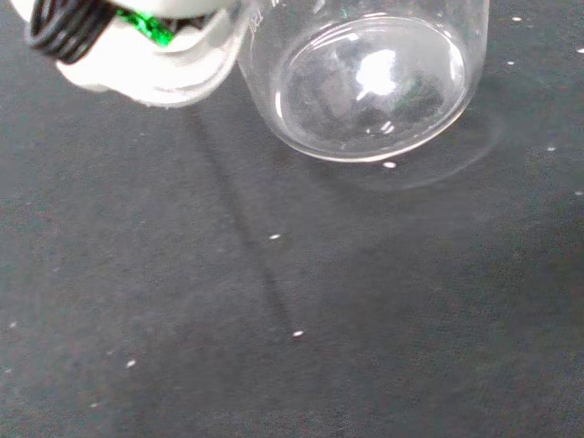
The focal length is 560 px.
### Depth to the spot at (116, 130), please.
About 19.2cm.

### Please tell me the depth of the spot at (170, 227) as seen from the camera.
Approximately 15.7cm.

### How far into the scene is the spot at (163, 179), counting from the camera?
17.1cm or so.

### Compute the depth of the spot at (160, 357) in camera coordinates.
It's about 13.2cm away.

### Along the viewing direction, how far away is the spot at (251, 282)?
Close to 14.0cm.

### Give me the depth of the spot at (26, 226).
About 16.8cm.

